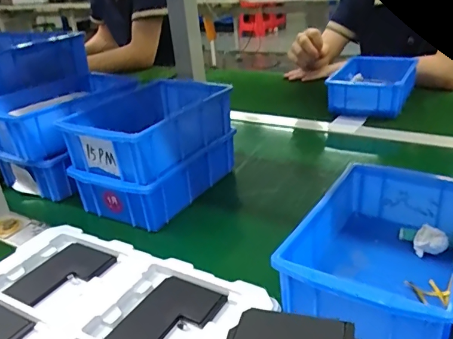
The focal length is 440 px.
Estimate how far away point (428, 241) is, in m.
0.407
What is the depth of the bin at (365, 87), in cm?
85.5
